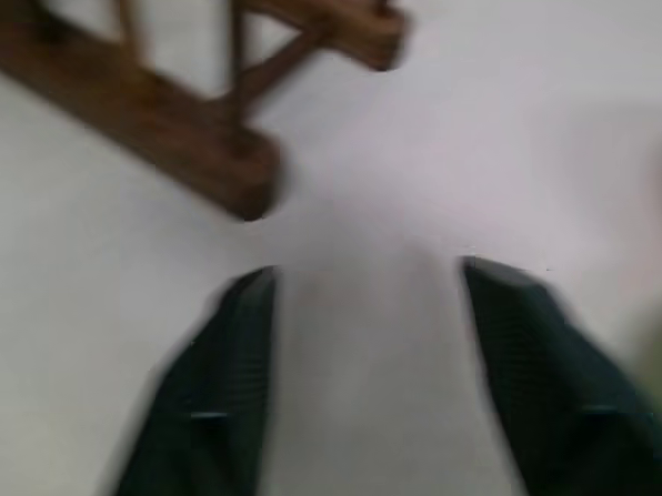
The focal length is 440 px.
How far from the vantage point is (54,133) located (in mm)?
152

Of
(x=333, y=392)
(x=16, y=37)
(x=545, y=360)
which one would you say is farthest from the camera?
(x=16, y=37)

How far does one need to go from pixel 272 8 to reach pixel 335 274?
14.0 cm

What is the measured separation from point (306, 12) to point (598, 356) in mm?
188

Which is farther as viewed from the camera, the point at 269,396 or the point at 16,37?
the point at 16,37

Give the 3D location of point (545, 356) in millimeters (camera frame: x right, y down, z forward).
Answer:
(33, 17, 67)

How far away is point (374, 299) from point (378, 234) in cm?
2.6

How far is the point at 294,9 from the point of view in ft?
0.652

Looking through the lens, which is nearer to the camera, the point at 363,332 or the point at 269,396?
the point at 269,396

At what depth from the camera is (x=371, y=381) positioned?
4.33 inches

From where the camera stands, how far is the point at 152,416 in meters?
0.063

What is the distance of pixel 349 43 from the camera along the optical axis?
19.9 cm

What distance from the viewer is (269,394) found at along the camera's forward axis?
8.0cm

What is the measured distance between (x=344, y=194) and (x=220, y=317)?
9.0 centimetres

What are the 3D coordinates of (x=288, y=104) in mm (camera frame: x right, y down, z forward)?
(-17, -58, 176)

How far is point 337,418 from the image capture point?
101 millimetres

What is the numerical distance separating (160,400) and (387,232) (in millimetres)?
100

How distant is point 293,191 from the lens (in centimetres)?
15.4

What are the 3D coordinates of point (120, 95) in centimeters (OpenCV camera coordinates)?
(-7.0, -5.1, 14.4)

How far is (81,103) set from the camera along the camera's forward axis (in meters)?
0.147

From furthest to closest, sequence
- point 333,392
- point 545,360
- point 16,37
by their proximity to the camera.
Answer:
point 16,37 → point 333,392 → point 545,360
